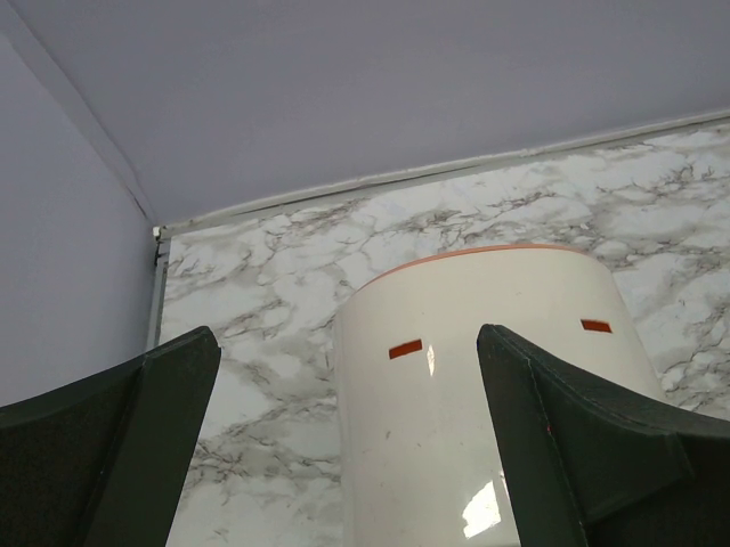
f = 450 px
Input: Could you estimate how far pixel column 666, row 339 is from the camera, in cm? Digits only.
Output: 50.4
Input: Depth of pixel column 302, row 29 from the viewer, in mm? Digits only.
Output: 530
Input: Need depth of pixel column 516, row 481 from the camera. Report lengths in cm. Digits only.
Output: 11.4
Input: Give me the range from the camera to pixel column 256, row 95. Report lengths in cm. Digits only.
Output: 58.4
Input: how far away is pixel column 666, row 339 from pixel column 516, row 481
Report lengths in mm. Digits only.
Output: 493
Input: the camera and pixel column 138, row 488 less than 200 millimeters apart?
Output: Yes
